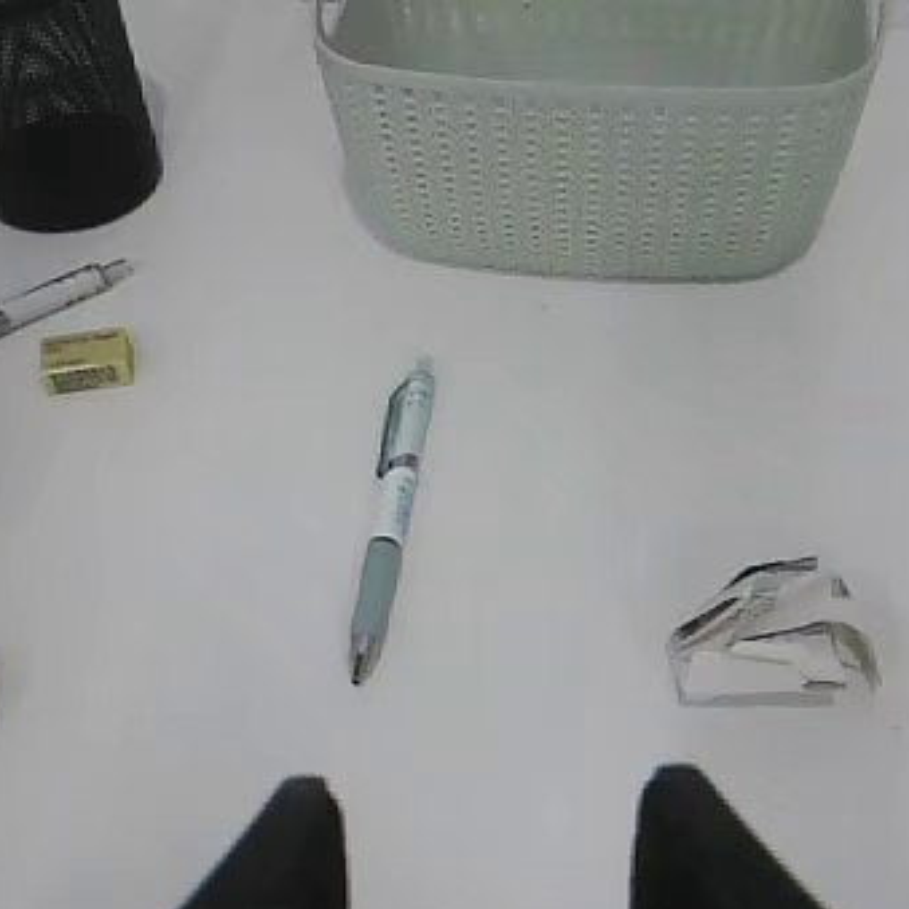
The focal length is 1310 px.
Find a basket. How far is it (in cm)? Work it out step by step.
Pixel: (655, 140)
Endpoints: (341, 139), (851, 139)
Size in the image = 851 - 341 = 510 px
Real size ≈ 18.5 cm
Distance from the camera = focal length · real size / size in the image = 1310 · 18.5 / 510 = 47.5 cm
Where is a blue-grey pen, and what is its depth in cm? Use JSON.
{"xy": [411, 403], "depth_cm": 46.9}
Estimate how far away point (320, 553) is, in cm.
43.6
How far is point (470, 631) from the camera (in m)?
0.41
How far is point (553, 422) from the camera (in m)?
0.47
